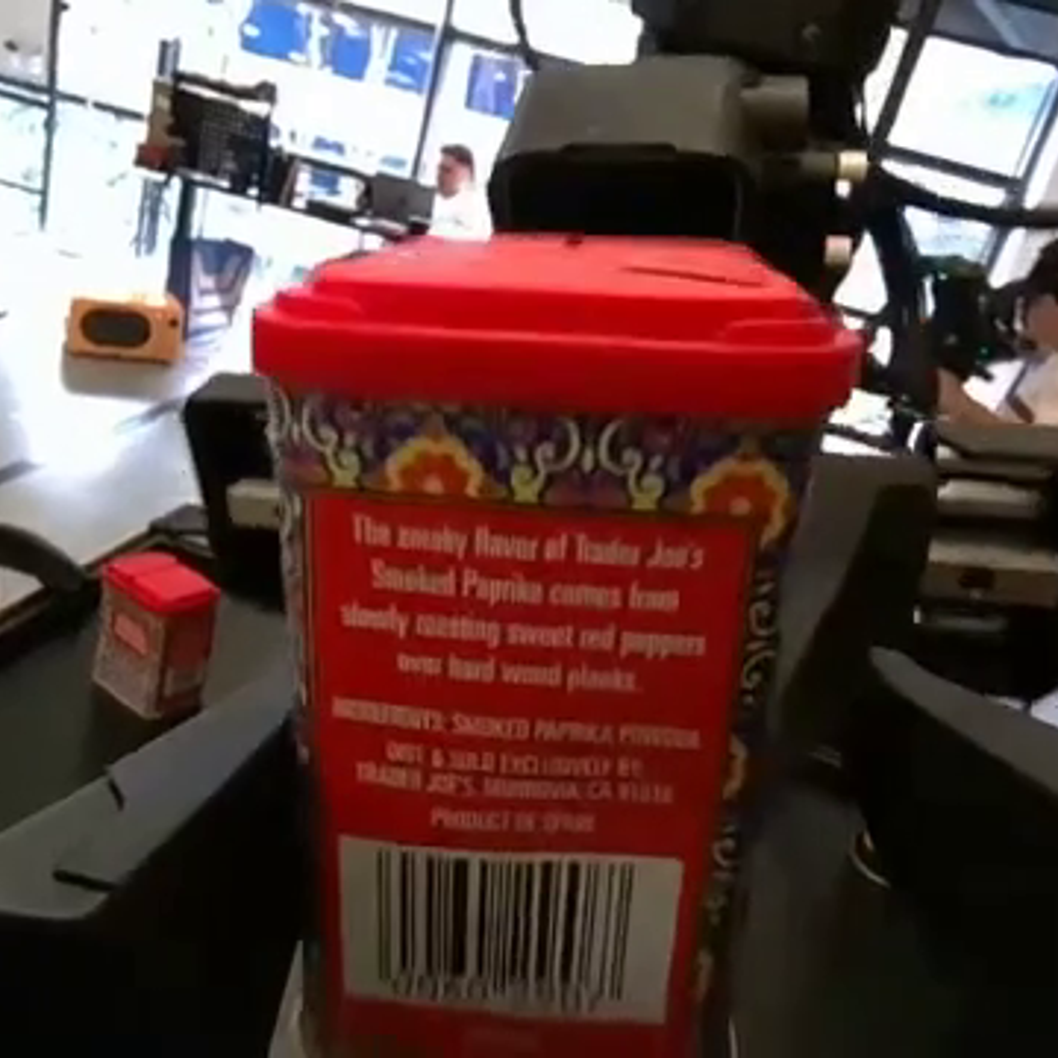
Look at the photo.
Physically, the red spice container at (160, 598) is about 10.9 cm in length.
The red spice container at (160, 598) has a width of 7.2 cm.
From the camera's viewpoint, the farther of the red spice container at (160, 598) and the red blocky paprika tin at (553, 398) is the red spice container.
